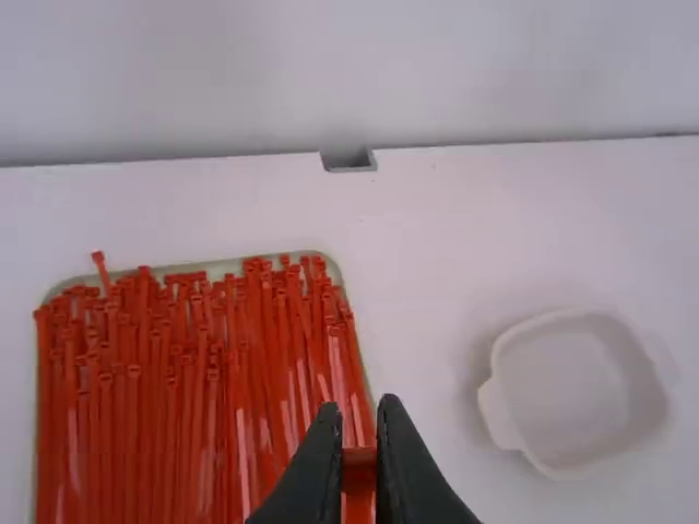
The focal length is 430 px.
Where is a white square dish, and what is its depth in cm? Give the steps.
Position in the image: (497, 377)
Edges: (537, 317), (600, 460)
Size in the image = √((600 − 537)² + (460 − 317)²) = 156 px
Physical size ≈ 14.6 cm
Distance = focal length × physical size / size in the image = 430 × 14.6 / 156 = 40.2 cm
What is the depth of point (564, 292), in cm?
49.9
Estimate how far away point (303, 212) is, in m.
0.461
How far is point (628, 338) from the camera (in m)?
0.454
